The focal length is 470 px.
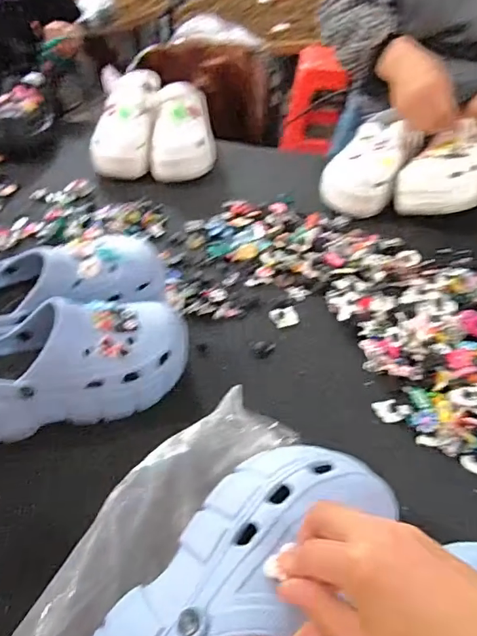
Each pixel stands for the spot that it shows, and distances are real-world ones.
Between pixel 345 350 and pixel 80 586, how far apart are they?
389 mm

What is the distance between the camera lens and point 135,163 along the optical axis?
2.773ft

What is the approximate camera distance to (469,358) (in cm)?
56.8

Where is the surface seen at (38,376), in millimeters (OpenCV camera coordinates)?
(-199, 59, 446)

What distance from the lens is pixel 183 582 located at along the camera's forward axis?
11.84 inches

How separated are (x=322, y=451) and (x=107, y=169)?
0.656m

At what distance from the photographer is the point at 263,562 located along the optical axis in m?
0.292

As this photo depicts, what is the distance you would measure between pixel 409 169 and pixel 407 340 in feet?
1.073

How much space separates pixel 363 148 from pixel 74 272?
525 millimetres

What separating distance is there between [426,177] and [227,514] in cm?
62.4

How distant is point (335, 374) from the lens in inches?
22.40

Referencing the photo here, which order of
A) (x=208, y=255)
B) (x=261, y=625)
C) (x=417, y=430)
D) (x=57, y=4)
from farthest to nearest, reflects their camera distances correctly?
(x=57, y=4)
(x=208, y=255)
(x=417, y=430)
(x=261, y=625)

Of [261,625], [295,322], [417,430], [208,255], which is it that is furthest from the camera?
[208,255]

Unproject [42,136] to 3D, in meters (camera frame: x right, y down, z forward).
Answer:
(-0.391, -0.353, 0.930)

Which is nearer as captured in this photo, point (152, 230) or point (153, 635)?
point (153, 635)

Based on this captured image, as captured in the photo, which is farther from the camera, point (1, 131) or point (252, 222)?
point (1, 131)

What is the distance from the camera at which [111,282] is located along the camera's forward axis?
54.2 centimetres

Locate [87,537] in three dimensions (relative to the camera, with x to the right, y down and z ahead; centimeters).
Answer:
(-12.0, 17.4, 35.0)

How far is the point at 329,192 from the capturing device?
78.7 centimetres

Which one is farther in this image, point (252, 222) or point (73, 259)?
point (252, 222)

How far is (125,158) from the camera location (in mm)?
834

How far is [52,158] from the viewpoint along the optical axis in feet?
2.964

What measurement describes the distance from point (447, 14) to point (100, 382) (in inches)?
32.66
